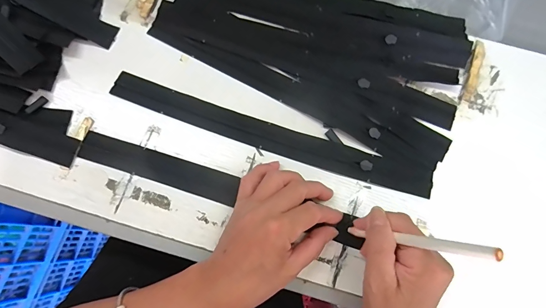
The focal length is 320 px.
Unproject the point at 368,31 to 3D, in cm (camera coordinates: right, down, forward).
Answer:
(10.9, -13.9, 37.0)

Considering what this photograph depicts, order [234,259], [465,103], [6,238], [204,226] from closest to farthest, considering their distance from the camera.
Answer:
[234,259], [204,226], [465,103], [6,238]

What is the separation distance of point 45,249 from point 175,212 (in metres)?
0.582

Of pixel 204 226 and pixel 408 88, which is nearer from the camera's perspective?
pixel 204 226

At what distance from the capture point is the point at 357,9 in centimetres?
37.4

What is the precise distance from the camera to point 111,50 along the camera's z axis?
1.220 feet

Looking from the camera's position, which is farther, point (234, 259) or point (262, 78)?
point (262, 78)

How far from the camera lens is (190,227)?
323 mm

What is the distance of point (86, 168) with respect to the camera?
33.9 centimetres

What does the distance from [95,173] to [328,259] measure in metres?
0.255

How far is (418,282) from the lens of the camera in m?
0.249

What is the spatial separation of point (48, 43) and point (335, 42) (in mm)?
315

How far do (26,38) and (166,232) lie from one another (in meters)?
0.253

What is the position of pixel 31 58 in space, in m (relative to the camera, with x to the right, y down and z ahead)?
(-0.254, -0.100, 0.343)

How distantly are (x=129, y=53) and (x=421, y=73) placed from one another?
1.099 feet

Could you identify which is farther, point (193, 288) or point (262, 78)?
point (262, 78)

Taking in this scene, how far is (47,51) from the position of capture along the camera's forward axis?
354mm

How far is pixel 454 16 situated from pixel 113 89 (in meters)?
0.407

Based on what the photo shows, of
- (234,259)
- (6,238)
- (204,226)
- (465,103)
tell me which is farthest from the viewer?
(6,238)

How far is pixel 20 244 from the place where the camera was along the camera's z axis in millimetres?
637

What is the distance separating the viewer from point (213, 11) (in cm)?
38.3

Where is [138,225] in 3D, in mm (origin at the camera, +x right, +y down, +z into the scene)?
(-134, 71, 323)

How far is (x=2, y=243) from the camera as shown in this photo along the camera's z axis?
60.0 centimetres
